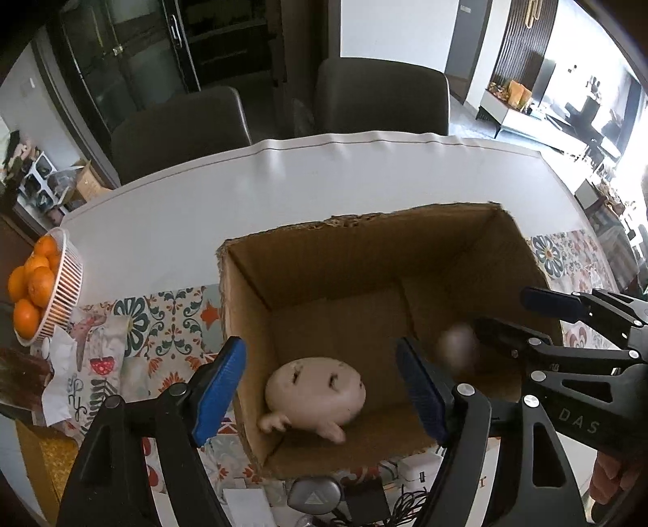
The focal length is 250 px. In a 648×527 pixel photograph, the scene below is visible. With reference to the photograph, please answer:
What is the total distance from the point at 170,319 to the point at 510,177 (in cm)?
70.2

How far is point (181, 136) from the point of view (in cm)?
41.9

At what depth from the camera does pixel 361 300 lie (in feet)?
0.947

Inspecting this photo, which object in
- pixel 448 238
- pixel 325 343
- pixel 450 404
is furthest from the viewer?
pixel 325 343

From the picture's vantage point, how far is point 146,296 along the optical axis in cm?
30.4

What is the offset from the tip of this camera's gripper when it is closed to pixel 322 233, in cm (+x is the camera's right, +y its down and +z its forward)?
(0.1, -6.3, 3.5)

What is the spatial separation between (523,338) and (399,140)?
18.37 inches

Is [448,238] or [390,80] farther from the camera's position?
[390,80]

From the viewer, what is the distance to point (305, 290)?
0.246 m

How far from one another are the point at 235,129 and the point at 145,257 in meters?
0.313

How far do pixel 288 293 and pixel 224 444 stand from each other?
19.5 cm

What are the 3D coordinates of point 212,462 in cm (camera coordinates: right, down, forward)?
(-12.9, 22.1, 21.3)

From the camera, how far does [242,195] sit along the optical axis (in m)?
0.379

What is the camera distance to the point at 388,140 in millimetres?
437

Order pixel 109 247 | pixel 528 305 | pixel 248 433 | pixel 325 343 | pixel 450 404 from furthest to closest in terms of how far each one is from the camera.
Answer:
pixel 109 247 > pixel 325 343 > pixel 528 305 > pixel 248 433 > pixel 450 404

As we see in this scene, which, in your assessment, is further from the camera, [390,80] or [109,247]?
[390,80]

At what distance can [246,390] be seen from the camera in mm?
136

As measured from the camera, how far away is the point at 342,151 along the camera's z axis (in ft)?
1.392

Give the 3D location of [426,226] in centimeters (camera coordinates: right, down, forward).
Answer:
(8.3, -3.9, 18.1)

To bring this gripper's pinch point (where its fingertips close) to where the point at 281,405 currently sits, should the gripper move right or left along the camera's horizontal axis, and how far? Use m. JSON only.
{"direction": "left", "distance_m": 0.027}

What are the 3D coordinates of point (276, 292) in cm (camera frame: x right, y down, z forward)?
(-4.3, 1.5, 23.3)

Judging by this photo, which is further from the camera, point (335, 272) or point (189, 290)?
point (189, 290)

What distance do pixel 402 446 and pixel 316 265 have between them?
15.0 cm

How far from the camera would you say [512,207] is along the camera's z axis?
0.371 meters

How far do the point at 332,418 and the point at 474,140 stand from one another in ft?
2.125

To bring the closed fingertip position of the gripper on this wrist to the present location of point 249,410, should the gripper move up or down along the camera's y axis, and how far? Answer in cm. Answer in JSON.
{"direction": "down", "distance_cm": 4.5}

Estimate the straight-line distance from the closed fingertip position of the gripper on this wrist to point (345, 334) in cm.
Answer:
14.7
